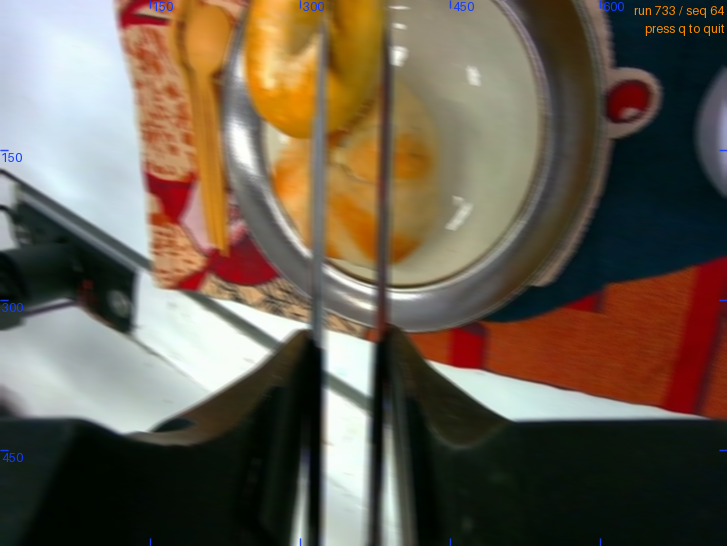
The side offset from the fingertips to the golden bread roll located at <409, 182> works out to 1.1 in right.
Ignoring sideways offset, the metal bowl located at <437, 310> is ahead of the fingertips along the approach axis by 2.7 in.
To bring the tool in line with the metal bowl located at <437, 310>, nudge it right.
